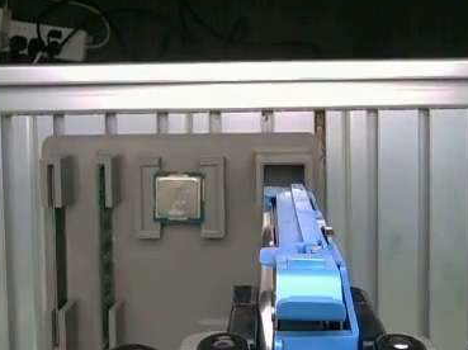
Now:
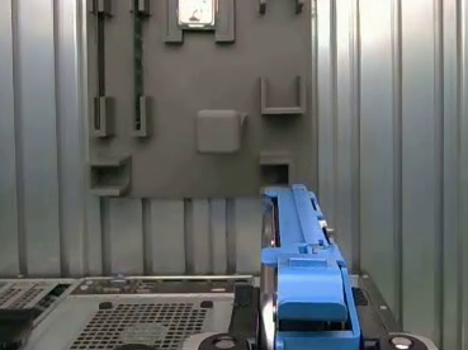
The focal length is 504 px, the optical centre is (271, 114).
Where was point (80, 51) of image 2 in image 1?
[37, 240]
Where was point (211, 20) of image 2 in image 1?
[195, 213]
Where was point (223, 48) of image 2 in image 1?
[211, 244]
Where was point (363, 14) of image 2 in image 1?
[383, 195]
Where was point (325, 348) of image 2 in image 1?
moved
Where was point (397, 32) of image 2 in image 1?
[424, 215]
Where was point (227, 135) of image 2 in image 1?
out of view
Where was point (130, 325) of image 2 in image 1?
out of view
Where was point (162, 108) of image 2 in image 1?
[138, 313]
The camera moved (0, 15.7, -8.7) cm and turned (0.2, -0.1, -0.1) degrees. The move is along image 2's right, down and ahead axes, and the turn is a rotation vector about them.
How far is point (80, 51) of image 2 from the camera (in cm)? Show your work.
In image 1: (37, 240)
Lens distortion: small
Without the rotation = (37, 240) rotated by (-0.2, 0.1, 0.1) degrees = (38, 241)
Shift in y = 241 - 51 = 190 px
Pixels from centre = 241 - 114 = 127 px
Depth = (focal length × move down - pixels from centre × move ahead) / shift = (504 × 15.7 - 127 × (-8.7)) / 190 = (7912.8 - (-1104.9)) / 190 = 9017.7 / 190 = 47.5 cm
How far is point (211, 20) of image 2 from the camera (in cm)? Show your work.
In image 1: (195, 213)
Lens distortion: small
Without the rotation = (195, 213) rotated by (-0.2, 0.1, 0.1) degrees = (196, 215)
Shift in y = 215 - 20 = 195 px
Pixels from centre = 215 - 114 = 101 px
Depth = (focal length × move down - pixels from centre × move ahead) / shift = (504 × 15.7 - 101 × (-8.7)) / 195 = (7912.8 - (-878.7)) / 195 = 8791.5 / 195 = 45.1 cm
